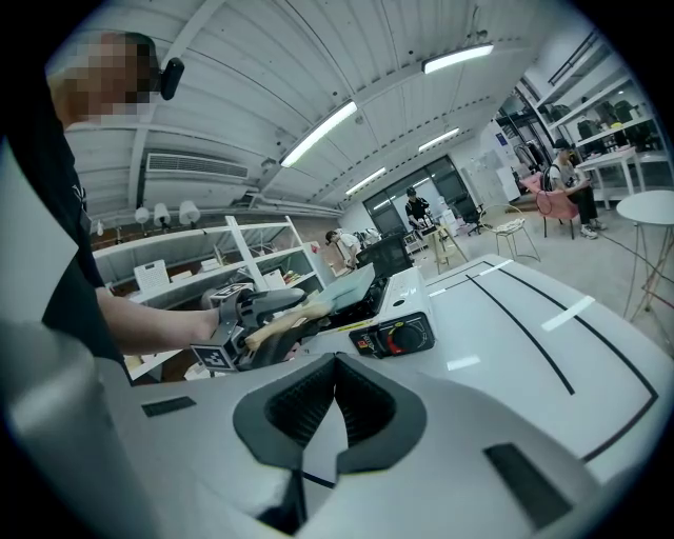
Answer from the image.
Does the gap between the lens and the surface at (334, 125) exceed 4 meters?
no

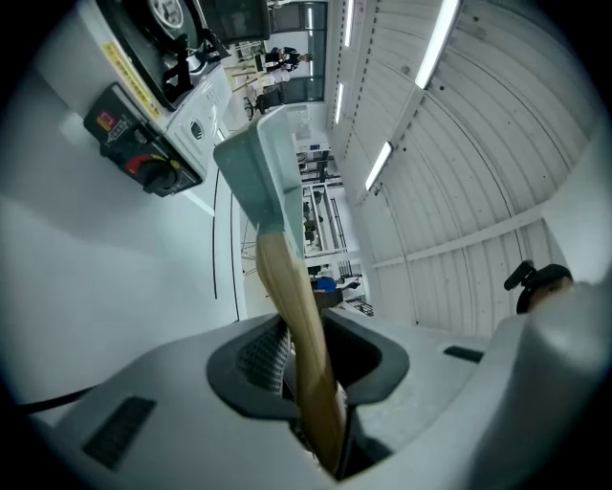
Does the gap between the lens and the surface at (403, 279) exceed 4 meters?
no

